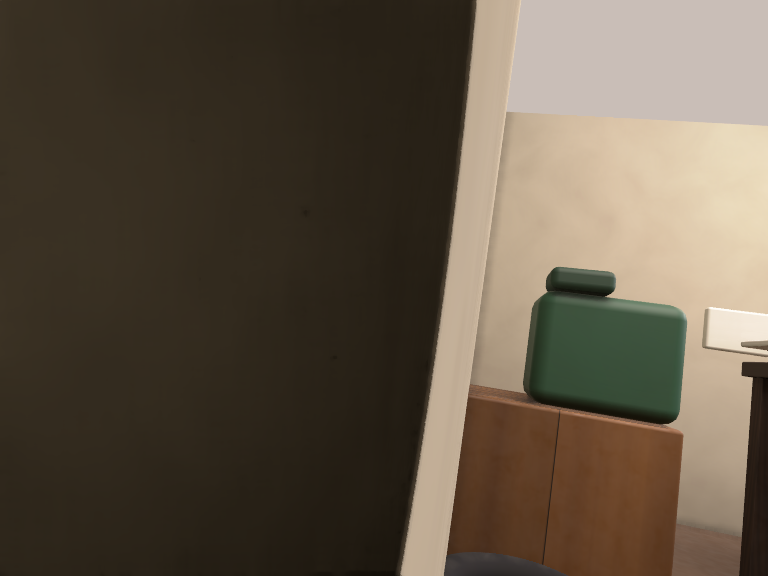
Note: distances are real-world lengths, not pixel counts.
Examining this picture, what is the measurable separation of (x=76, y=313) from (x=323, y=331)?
6.50 inches

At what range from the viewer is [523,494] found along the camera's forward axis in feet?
3.729

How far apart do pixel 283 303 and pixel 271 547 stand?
12.0cm

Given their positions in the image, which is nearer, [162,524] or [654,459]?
[162,524]

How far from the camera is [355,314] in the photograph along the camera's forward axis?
323 millimetres

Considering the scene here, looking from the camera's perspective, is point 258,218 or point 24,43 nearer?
point 24,43

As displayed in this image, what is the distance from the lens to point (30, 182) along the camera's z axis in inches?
3.38

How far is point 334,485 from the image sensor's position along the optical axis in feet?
1.077

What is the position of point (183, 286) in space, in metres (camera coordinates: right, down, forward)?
(-0.056, 0.000, 0.134)

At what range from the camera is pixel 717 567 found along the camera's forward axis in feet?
5.479

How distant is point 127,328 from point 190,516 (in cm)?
7.4

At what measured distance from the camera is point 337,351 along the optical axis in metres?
0.292

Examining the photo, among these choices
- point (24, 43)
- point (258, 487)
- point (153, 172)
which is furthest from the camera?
point (258, 487)

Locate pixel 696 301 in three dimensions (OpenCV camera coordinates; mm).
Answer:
(1470, 64, 2242)

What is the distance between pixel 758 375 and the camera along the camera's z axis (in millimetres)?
1536

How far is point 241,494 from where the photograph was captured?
0.614 ft

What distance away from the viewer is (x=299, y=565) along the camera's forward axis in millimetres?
274

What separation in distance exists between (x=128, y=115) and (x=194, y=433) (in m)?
0.094

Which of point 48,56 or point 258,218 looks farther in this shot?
point 258,218

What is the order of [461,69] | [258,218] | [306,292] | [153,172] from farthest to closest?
[461,69] > [306,292] > [258,218] > [153,172]

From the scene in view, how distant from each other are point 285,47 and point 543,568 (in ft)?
3.697

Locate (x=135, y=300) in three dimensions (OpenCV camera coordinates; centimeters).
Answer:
(-6.0, 0.3, 11.6)

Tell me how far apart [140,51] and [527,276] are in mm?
2421
